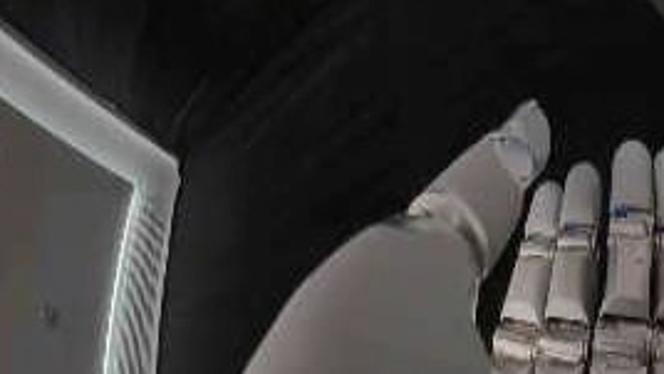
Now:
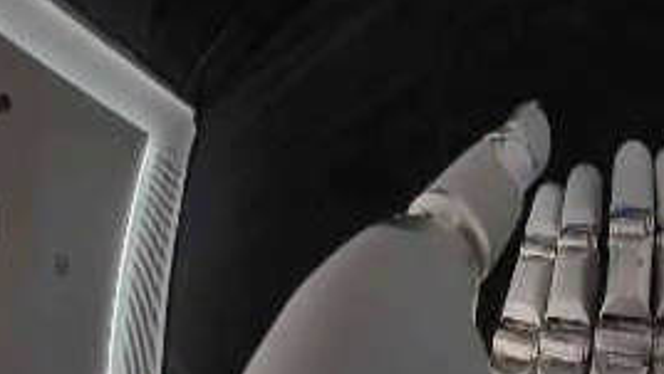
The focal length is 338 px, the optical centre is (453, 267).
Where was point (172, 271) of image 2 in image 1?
[161, 319]
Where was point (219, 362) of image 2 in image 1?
out of view
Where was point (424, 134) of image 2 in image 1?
[399, 160]
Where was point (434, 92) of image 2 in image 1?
[406, 120]
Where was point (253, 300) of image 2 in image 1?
[243, 338]
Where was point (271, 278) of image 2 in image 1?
[259, 314]
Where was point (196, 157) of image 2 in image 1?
[181, 205]
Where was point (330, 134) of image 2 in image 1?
[310, 170]
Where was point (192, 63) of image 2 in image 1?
[173, 113]
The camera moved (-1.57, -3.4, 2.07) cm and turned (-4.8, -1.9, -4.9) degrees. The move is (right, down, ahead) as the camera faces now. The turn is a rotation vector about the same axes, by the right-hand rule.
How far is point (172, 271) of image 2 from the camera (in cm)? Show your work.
Match in image 1: (161, 319)
Lens distortion: too large to triangulate
Depth ≈ 110.7 cm
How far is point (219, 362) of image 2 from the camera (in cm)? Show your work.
Match in image 1: out of view, so can't triangulate
Depth ≈ 85.4 cm
